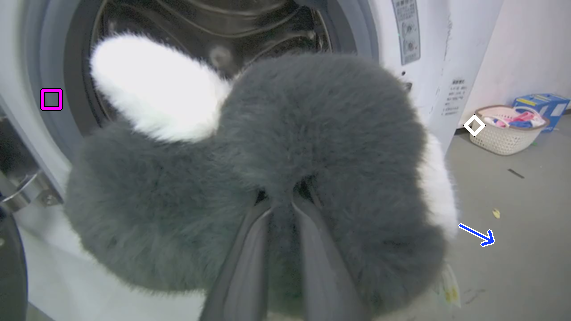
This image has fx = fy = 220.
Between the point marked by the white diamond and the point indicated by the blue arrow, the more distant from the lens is the point marked by the white diamond.
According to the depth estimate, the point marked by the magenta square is 7.0 inches from the camera.
